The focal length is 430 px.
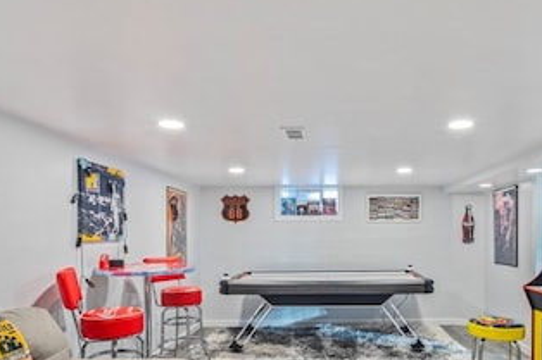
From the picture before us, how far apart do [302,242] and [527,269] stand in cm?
318

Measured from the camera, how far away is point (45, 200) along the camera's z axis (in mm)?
3367

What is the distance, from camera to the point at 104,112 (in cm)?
284

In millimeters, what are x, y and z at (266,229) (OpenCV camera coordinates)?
(4, 791, 6603)

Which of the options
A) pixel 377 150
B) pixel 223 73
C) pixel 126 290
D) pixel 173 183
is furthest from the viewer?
pixel 173 183

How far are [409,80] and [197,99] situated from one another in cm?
114

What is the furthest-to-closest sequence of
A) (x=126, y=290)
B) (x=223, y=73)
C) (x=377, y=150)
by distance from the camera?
1. (x=126, y=290)
2. (x=377, y=150)
3. (x=223, y=73)

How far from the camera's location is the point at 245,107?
2.58 meters

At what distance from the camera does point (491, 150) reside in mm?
3470

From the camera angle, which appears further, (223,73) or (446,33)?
(223,73)

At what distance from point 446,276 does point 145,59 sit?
562cm

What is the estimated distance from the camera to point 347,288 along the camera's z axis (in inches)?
189

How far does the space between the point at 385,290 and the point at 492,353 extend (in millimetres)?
1356

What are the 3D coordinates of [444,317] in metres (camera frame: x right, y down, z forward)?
(2.66, 2.10, 5.99)

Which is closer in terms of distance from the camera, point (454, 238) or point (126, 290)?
point (126, 290)

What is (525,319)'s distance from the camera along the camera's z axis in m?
4.53

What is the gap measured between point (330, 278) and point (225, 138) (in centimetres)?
293

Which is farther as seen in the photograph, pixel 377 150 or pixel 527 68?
pixel 377 150

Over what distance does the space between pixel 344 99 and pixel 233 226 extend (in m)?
4.63

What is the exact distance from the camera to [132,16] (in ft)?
5.05

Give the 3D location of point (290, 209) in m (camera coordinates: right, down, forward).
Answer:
(0.37, 0.47, 6.58)

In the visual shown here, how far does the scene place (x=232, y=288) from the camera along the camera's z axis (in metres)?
5.06

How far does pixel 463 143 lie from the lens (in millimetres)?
3254
